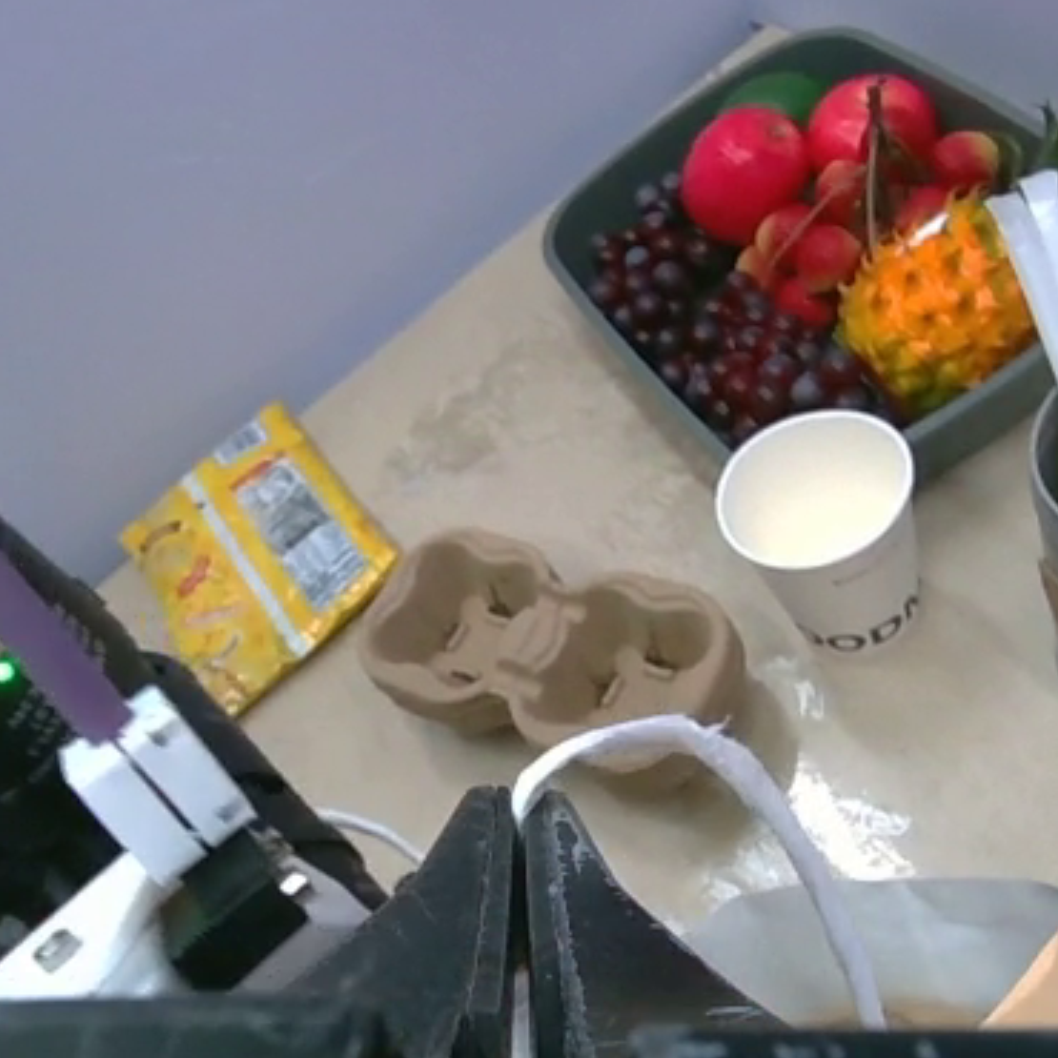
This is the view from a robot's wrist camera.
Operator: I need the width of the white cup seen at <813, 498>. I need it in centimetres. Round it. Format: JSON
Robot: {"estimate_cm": 8}
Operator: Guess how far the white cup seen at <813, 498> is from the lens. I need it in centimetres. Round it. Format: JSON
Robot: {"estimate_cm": 54}
